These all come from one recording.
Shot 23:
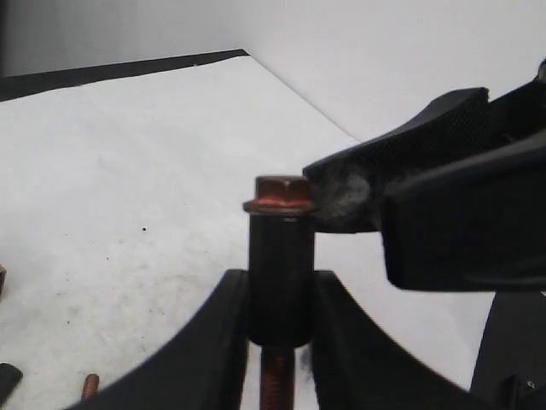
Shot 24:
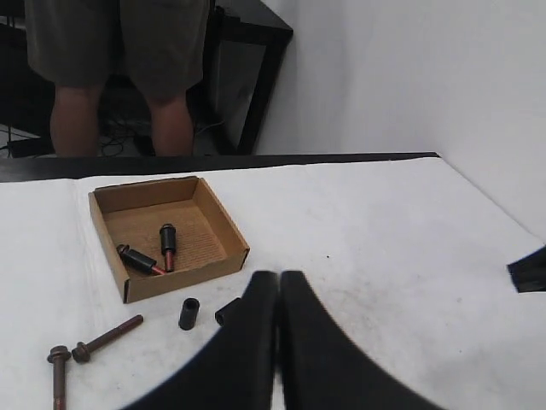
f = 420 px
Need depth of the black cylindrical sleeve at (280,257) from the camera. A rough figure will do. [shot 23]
104 millimeters

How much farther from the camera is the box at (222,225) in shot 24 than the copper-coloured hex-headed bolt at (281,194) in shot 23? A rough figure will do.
459 millimeters

